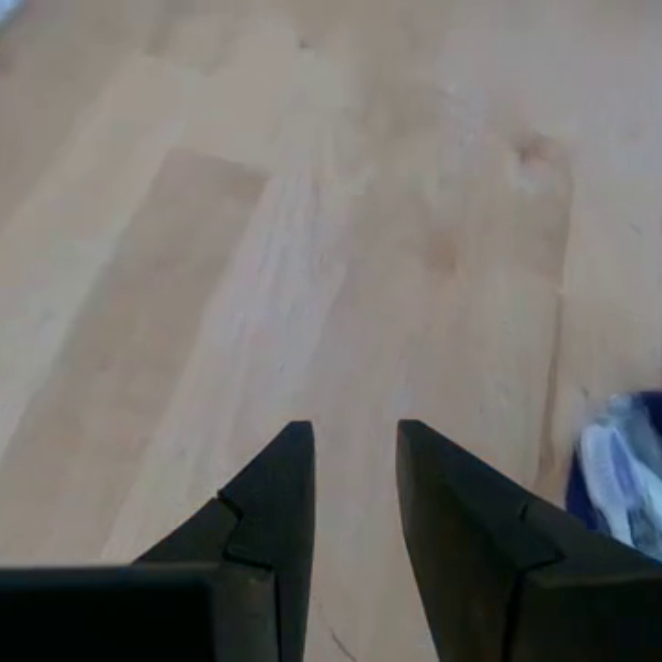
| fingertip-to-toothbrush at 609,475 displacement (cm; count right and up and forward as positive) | +10.3, -6.5, +8.8 |
